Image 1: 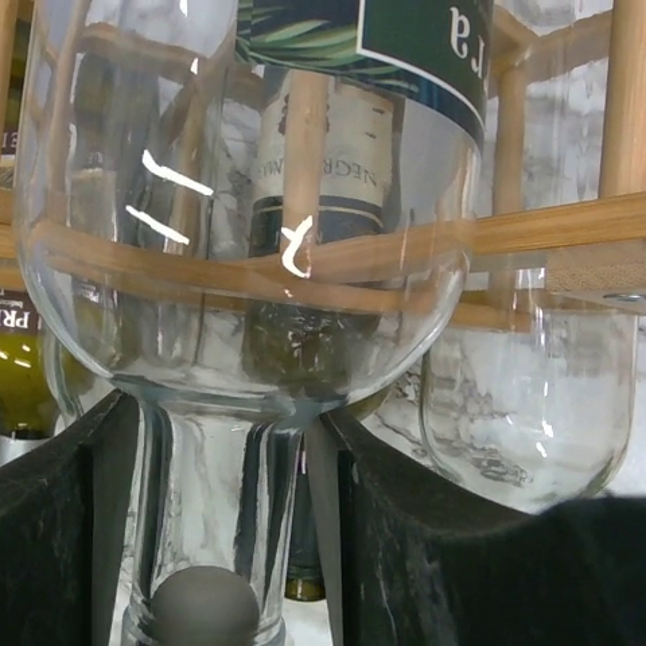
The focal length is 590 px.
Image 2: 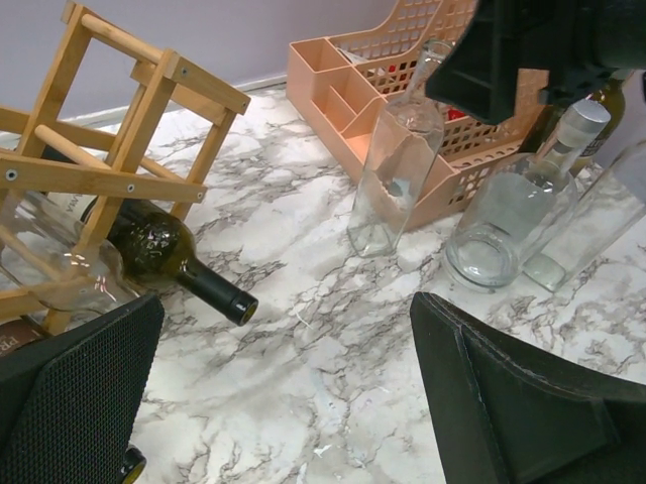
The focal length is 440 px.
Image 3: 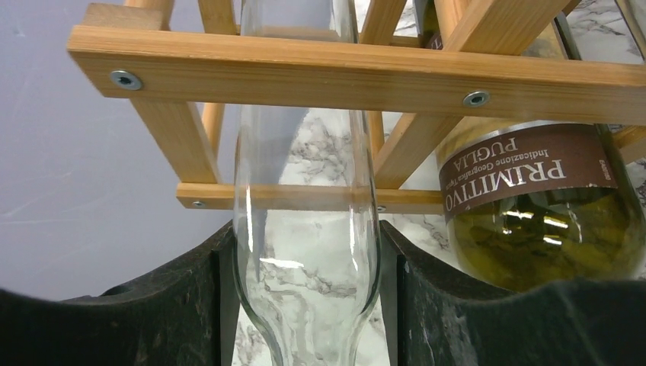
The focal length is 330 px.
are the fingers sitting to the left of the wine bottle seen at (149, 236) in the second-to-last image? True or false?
False.

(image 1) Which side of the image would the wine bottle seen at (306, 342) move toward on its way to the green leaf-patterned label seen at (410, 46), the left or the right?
Right.

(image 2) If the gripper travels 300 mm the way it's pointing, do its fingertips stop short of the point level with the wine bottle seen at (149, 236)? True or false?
False.

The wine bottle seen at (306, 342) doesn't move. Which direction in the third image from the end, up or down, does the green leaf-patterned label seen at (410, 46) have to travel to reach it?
Down.

